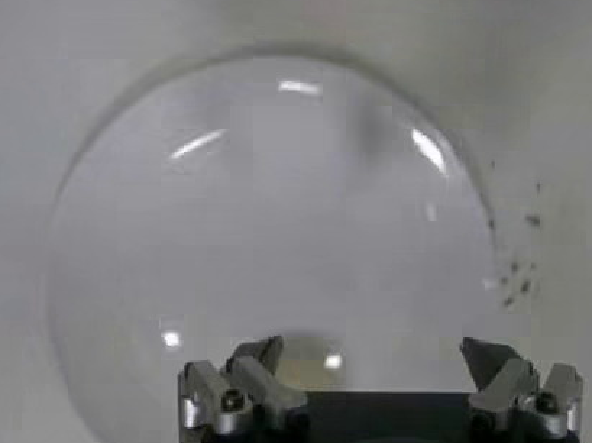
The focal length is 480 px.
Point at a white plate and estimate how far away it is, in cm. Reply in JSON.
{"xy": [269, 212], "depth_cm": 35.2}
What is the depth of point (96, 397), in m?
0.317
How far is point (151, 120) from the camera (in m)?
0.318
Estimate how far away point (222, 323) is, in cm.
34.6
